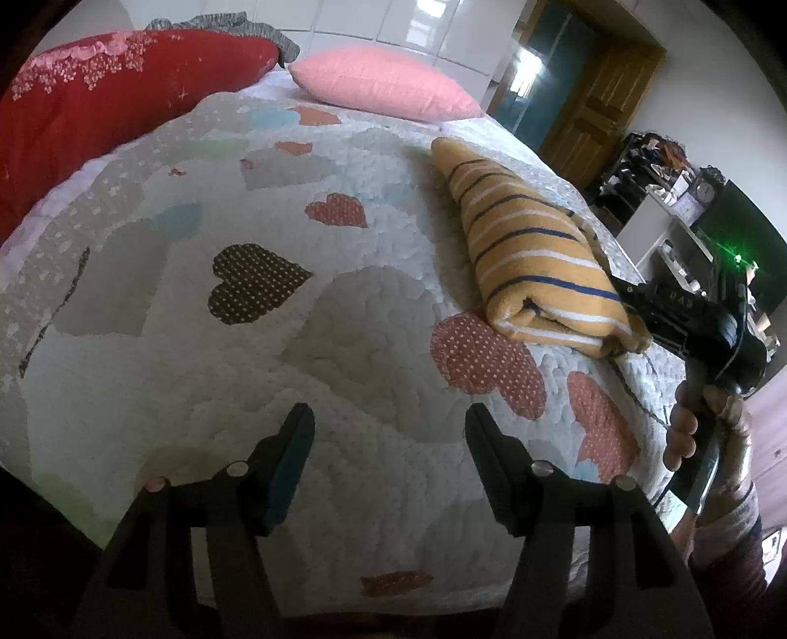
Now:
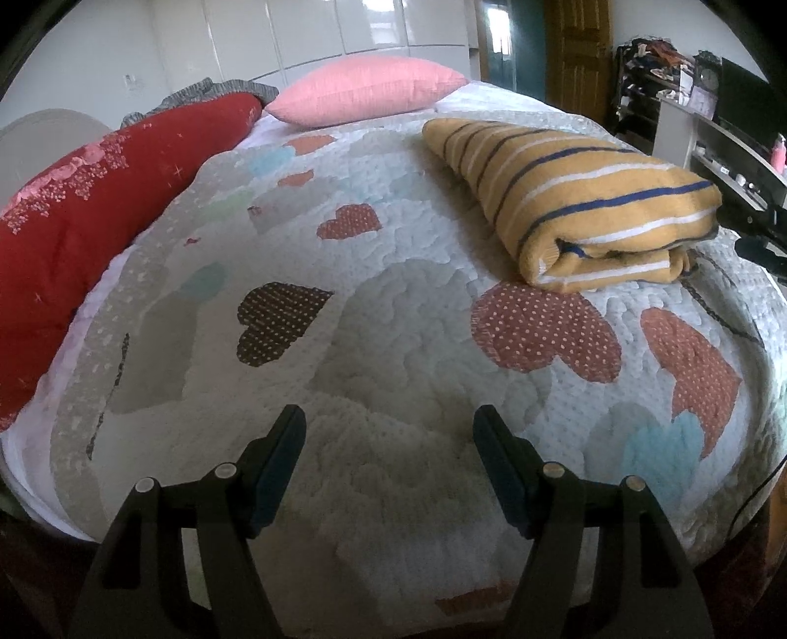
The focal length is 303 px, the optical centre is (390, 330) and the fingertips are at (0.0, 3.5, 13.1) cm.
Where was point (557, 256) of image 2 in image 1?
[519, 309]
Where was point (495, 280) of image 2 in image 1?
[458, 309]
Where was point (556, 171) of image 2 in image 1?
[550, 245]
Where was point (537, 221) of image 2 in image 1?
[521, 277]
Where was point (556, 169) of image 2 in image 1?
[550, 243]
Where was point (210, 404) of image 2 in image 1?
[170, 349]
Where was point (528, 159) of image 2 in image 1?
[531, 223]
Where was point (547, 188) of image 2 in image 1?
[538, 255]
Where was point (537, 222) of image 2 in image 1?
[520, 278]
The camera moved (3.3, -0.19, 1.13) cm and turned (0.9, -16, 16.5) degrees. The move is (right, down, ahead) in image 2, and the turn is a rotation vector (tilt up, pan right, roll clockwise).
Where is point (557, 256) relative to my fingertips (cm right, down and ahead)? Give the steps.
Match in image 1: (519, 309)
Lens distortion: too large to triangulate
Depth by eye ≈ 15.8 cm
Right of the camera ≈ 10.0 cm
Down from the camera ≈ -4.4 cm
Offset = (right, down, depth) − fingertips = (10.0, -4.4, 15.8) − (0.0, 3.5, 13.1) = (10.0, -7.9, 2.7) cm
Would closing now pinch that exact spot? no
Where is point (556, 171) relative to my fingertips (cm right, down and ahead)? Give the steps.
Match in image 1: (550, 245)
Lens distortion: too large to triangulate
Depth by eye ≈ 14.5 cm
Right of the camera ≈ 10.1 cm
Down from the camera ≈ -9.7 cm
Offset = (right, down, depth) − fingertips = (10.1, -9.7, 14.5) − (0.0, 3.5, 13.1) = (10.1, -13.2, 1.4) cm
Would closing now pinch that exact spot? no
